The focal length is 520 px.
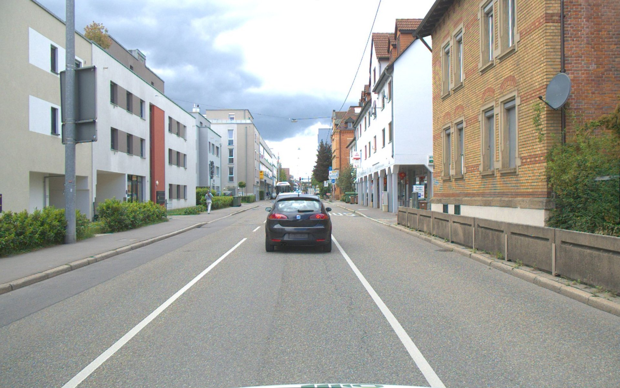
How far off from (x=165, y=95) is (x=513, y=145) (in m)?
35.9

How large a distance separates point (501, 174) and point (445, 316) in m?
10.5

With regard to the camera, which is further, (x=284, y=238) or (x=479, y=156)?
(x=479, y=156)

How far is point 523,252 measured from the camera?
10515 mm

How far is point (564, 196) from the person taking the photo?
470 inches

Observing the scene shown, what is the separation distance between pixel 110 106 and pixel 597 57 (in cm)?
2775

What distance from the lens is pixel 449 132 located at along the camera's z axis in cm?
2191

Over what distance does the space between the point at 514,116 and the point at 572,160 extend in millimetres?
3771

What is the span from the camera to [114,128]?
32935 mm

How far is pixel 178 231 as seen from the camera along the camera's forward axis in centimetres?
2091

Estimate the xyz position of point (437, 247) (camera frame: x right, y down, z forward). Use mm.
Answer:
(3551, 1561, 15131)

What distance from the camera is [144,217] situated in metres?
23.6

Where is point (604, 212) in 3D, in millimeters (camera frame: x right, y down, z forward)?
(5882, 421, 10589)

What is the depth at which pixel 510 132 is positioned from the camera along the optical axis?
15.9 meters

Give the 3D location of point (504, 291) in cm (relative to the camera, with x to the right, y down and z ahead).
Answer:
(301, 153, 828)

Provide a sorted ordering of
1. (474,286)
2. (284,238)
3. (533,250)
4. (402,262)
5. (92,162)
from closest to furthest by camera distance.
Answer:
(474,286) < (533,250) < (402,262) < (284,238) < (92,162)

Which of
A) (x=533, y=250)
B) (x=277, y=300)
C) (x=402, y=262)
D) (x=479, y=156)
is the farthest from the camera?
(x=479, y=156)

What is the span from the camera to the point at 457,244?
578 inches

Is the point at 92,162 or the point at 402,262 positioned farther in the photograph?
the point at 92,162

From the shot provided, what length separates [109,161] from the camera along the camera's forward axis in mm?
32031

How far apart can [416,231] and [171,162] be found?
110ft

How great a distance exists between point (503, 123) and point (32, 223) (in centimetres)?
1356

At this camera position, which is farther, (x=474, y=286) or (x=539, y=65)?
(x=539, y=65)
